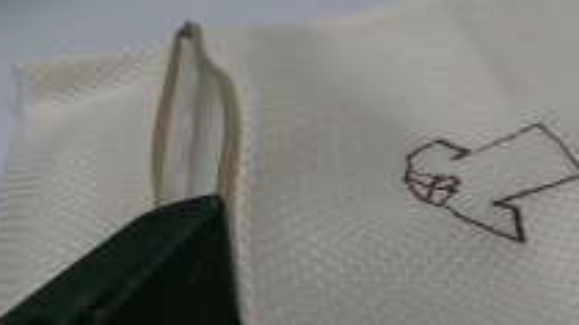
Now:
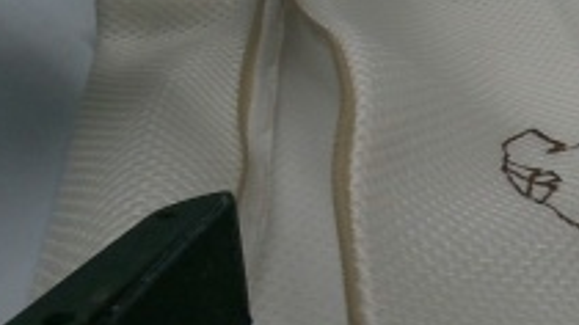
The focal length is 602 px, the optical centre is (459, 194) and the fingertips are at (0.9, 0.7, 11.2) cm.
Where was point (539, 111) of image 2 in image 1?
[442, 121]
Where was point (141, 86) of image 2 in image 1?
[60, 145]
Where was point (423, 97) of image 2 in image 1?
[315, 121]
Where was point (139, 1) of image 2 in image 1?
[58, 67]
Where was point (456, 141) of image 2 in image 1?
[353, 158]
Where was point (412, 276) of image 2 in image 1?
[298, 284]
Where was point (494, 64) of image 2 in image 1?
[401, 84]
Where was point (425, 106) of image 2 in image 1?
[319, 128]
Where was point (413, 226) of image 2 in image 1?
[304, 239]
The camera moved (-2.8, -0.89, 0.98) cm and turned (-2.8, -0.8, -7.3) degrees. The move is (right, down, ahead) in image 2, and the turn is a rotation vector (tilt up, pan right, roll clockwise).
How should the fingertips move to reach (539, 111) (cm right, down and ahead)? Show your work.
Same point in image 1: (442, 121)
Lens distortion: small
Without the rotation = (442, 121) rotated by (2.8, 0.8, 7.3) degrees = (462, 90)
Disparity in x = 462 - 539 = -77 px
Pixels from centre = 462 - 459 = 3 px
Depth = (focal length * move right - pixels from centre * move ahead) / disparity = (602 * (-2.8) - 3 * 0.98) / (-77) = (-1685.6 - 2.94) / (-77) = -1688.54 / (-77) = 21.9 cm
Right of the camera = (x - centre x) * depth / focal length = (539 - 459) * 21.9 / 602 = 2.9 cm
Down from the camera = (y - centre y) * depth / focal length = (111 - 194) * 21.9 / 602 = -3.0 cm
From the fingertips = (right, down, depth) - fingertips = (2.9, -3.0, 21.9) - (0.9, 0.7, 11.2) = (2.0, -3.7, 10.7) cm
If I closed now, would that point be between the fingertips? no
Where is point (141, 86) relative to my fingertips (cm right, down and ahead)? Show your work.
Same point in image 1: (60, 145)
Lens distortion: small
Without the rotation = (60, 145) rotated by (2.8, 0.8, 7.3) degrees = (80, 66)
Disparity in x = 80 - 141 = -61 px
Pixels from centre = 80 - 459 = -379 px
Depth = (focal length * move right - pixels from centre * move ahead) / disparity = (602 * (-2.8) - (-379) * 0.98) / (-61) = (-1685.6 - (-371.42)) / (-61) = -1314.18 / (-61) = 21.5 cm
Right of the camera = (x - centre x) * depth / focal length = (141 - 459) * 21.5 / 602 = -11.4 cm
Down from the camera = (y - centre y) * depth / focal length = (86 - 194) * 21.5 / 602 = -3.9 cm
From the fingertips = (right, down, depth) - fingertips = (-11.4, -3.9, 21.5) - (0.9, 0.7, 11.2) = (-12.3, -4.6, 10.3) cm
If I closed now, would that point be between the fingertips? no
